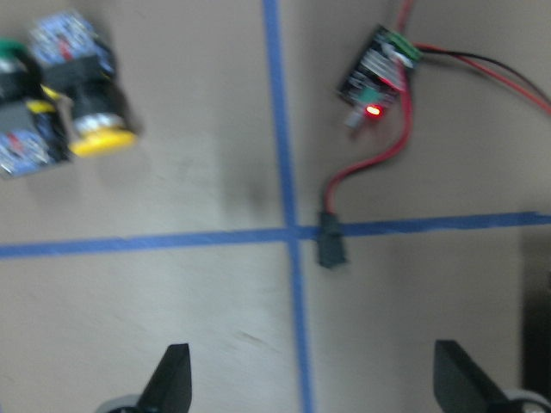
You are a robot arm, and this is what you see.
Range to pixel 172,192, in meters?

Around 0.276 meters.

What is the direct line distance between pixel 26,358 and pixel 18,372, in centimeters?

roughly 1.4 centimeters

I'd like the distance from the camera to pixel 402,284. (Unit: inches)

I'd estimate 11.4 inches.

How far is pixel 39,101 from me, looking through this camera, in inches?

Pixel 39,101 sits about 10.6 inches away.

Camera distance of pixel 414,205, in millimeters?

Roughly 280 millimeters from the viewpoint.

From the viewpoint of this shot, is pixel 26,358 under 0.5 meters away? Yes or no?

Yes.

